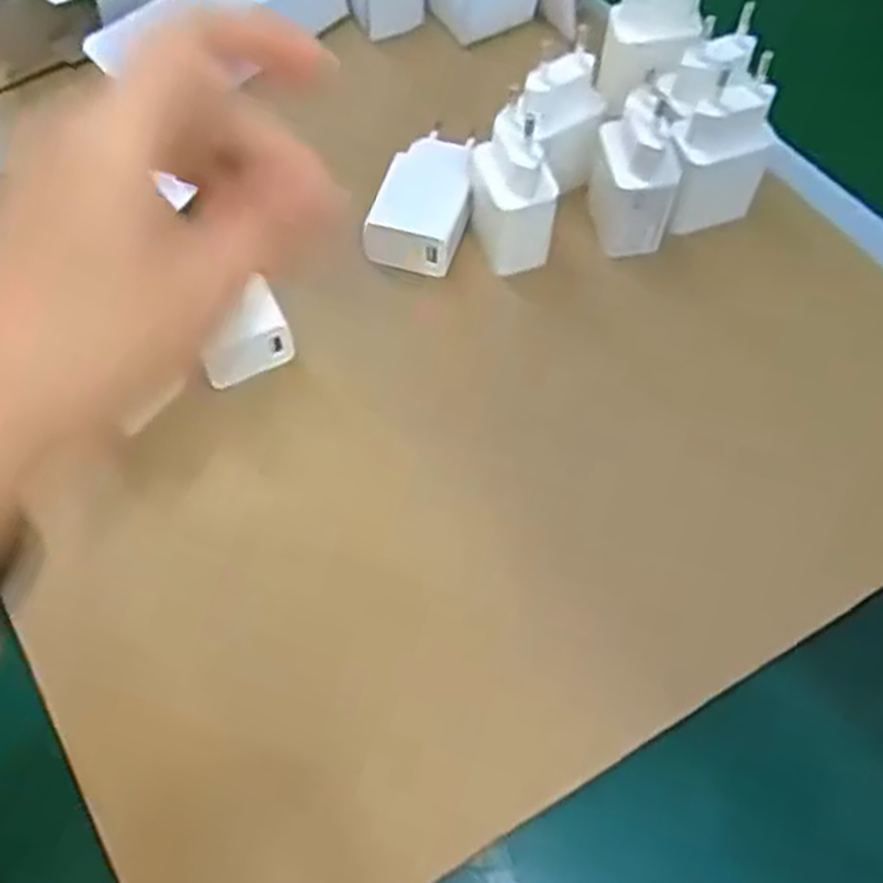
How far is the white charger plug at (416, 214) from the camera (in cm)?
43.0
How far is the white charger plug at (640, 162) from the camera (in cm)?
40.0
